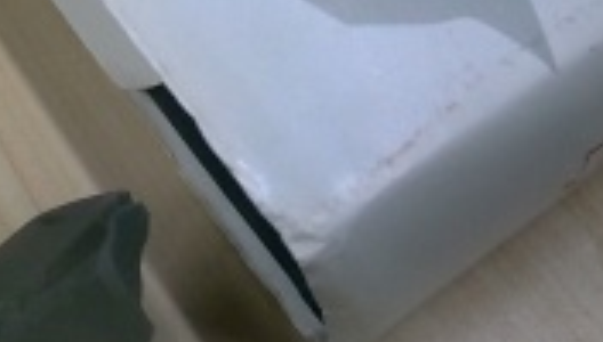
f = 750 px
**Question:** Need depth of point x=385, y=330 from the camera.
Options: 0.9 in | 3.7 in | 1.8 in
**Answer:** 3.7 in

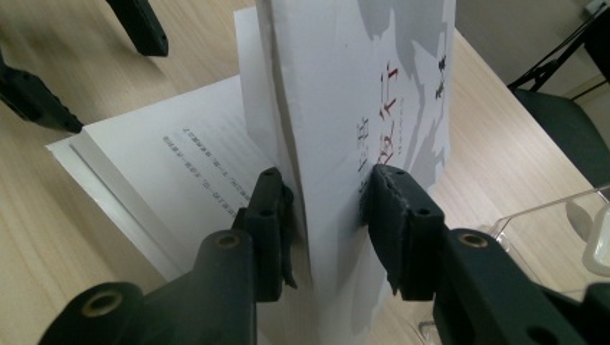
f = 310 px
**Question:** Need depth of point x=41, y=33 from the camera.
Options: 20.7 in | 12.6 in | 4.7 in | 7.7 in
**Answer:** 7.7 in

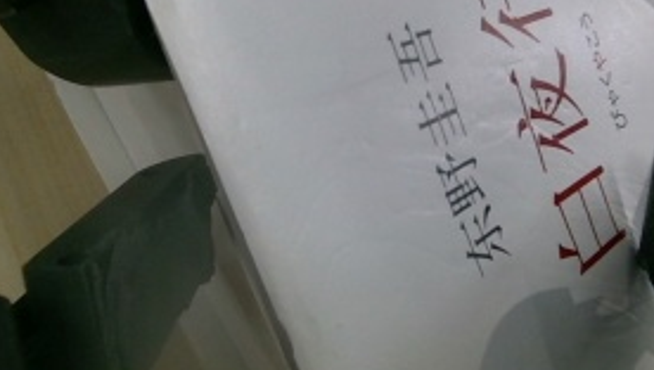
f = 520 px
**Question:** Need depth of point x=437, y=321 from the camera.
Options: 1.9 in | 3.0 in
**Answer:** 3.0 in

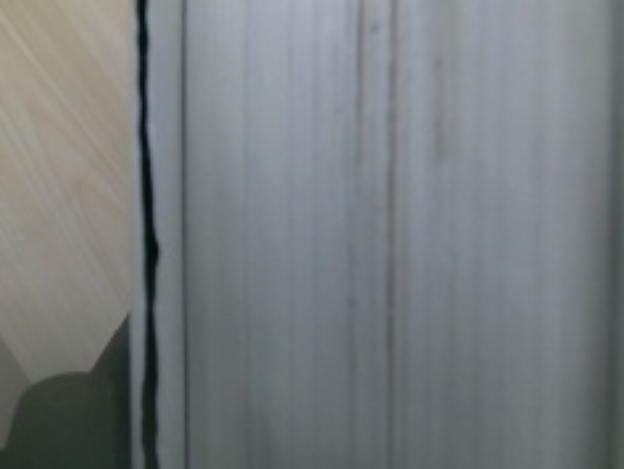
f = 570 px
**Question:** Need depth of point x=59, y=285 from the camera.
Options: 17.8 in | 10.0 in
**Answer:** 10.0 in

